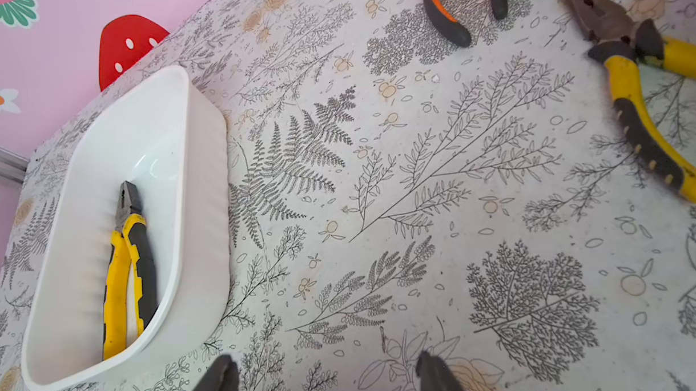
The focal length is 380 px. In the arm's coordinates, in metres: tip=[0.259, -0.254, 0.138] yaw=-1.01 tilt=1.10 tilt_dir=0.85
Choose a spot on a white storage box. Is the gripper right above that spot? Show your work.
White storage box: at (155, 142)
Where the gripper would land: (460, 386)
Error right in the image ≈ -0.286 m
Error up in the image ≈ 0.216 m
Image right, in the arm's axes = (cos(yaw), sin(yaw)) = (cos(-1.01), sin(-1.01)) = (0.532, -0.847)
Image up, in the arm's axes = (-sin(yaw), cos(yaw)) = (0.847, 0.532)
Move = error right × image right + error up × image up = -0.286 × (0.532, -0.847) + 0.216 × (0.847, 0.532) = (0.031, 0.357) m
New position = tip + move = (0.259, -0.254) + (0.031, 0.357) = (0.290, 0.103) m
Length of the move = √(0.031² + 0.357²) = 0.358 m
Lined up (within 0.02 m)? 0.358 ≥ 0.02, so no
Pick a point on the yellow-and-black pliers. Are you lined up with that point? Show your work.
Yellow-and-black pliers: at (627, 42)
Where the gripper would land: (460, 386)
Error right in the image ≈ 0.120 m
Error up in the image ≈ 0.152 m
Image right, in the arm's axes = (cos(yaw), sin(yaw)) = (cos(-1.01), sin(-1.01)) = (0.532, -0.847)
Image up, in the arm's axes = (-sin(yaw), cos(yaw)) = (0.847, 0.532)
Move = error right × image right + error up × image up = 0.120 × (0.532, -0.847) + 0.152 × (0.847, 0.532) = (0.193, -0.021) m
New position = tip + move = (0.259, -0.254) + (0.193, -0.021) = (0.452, -0.275) m
Length of the move = √(0.193² + (-0.021)²) = 0.194 m
Lined up (within 0.02 m)? 0.194 ≥ 0.02, so no
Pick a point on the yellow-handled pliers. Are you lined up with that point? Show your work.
Yellow-handled pliers: at (132, 258)
Where the gripper would land: (460, 386)
Error right in the image ≈ -0.261 m
Error up in the image ≈ 0.093 m
Image right, in the arm's axes = (cos(yaw), sin(yaw)) = (cos(-1.01), sin(-1.01)) = (0.532, -0.847)
Image up, in the arm's axes = (-sin(yaw), cos(yaw)) = (0.847, 0.532)
Move = error right × image right + error up × image up = -0.261 × (0.532, -0.847) + 0.093 × (0.847, 0.532) = (-0.060, 0.271) m
New position = tip + move = (0.259, -0.254) + (-0.060, 0.271) = (0.199, 0.017) m
Length of the move = √((-0.060)² + 0.271²) = 0.278 m
Lined up (within 0.02 m)? 0.278 ≥ 0.02, so no
